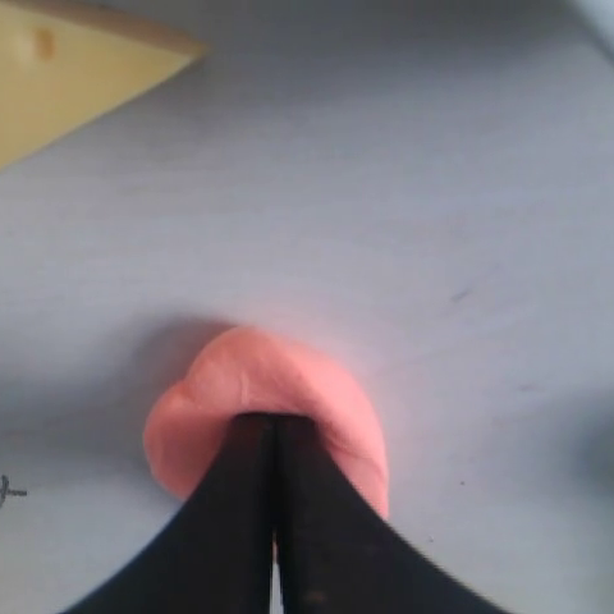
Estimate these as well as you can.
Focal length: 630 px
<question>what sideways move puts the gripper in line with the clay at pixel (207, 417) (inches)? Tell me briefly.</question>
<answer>It comes to 0.5 inches left.</answer>
